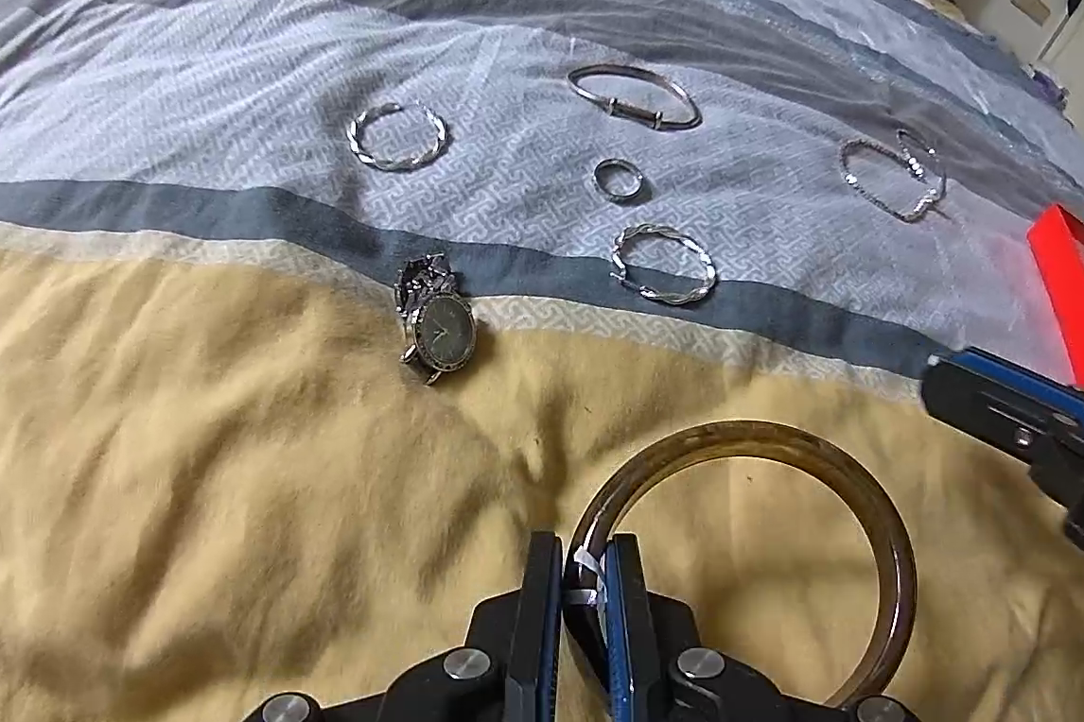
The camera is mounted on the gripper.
The true width of the watch seen at x=435, y=313 is 2.2 centimeters.
The watch seen at x=435, y=313 and the bed cover seen at x=135, y=474 are 9.9 centimeters apart.
In this photo, of the watch seen at x=435, y=313 and the bed cover seen at x=135, y=474, the more distant one is the watch.
